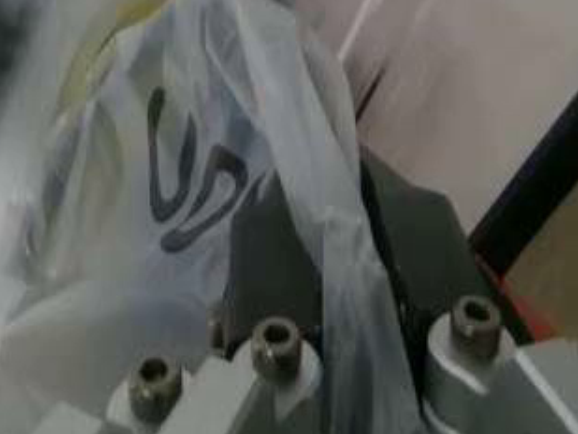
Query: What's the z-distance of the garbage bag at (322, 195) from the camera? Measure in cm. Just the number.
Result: 11.6
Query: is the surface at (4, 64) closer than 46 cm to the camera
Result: Yes.
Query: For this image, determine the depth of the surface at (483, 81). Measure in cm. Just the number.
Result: 45.7
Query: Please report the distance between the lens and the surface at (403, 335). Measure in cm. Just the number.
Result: 10.1
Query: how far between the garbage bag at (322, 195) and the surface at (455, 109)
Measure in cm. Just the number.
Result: 37.2
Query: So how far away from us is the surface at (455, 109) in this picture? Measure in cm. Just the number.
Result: 46.3
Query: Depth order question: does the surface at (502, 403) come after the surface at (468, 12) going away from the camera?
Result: No.
